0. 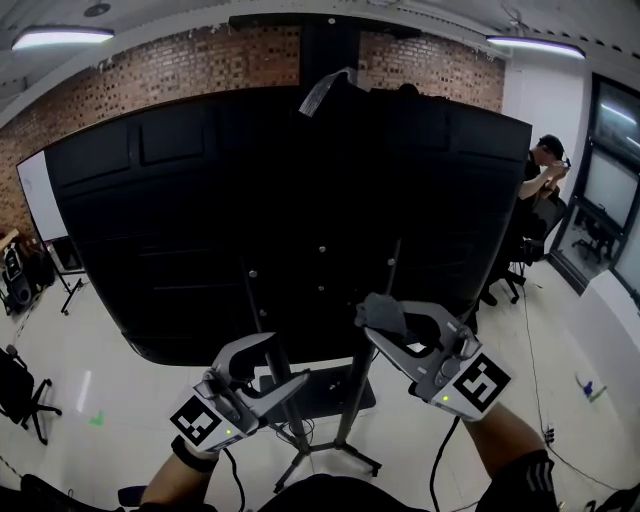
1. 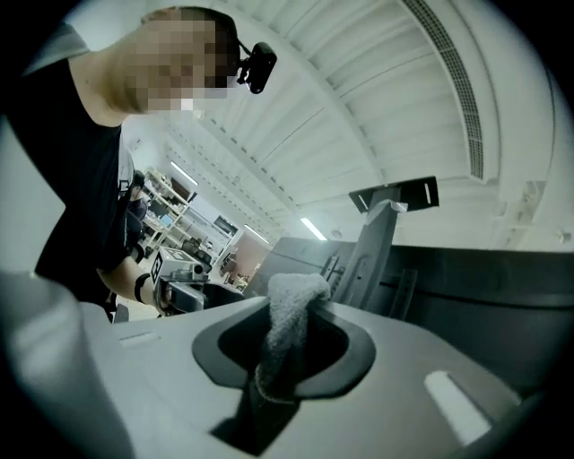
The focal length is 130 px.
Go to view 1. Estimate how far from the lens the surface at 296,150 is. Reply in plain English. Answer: Looking through the camera, the surface at 296,150 is about 5.4 feet away.
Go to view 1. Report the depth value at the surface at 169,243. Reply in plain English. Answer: From the lens, the surface at 169,243 is about 12.9 feet away.
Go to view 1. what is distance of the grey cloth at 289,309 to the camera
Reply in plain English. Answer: In camera coordinates, the grey cloth at 289,309 has a depth of 0.3 feet.
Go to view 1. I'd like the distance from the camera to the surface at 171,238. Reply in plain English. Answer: The distance from the camera to the surface at 171,238 is 12.6 feet.
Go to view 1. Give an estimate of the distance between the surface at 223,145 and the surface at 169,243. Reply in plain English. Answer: The surface at 223,145 and the surface at 169,243 sit about 13.8 feet from each other.
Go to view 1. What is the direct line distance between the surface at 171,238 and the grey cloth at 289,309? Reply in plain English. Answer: The real-world distance between the surface at 171,238 and the grey cloth at 289,309 is approximately 18.0 feet.
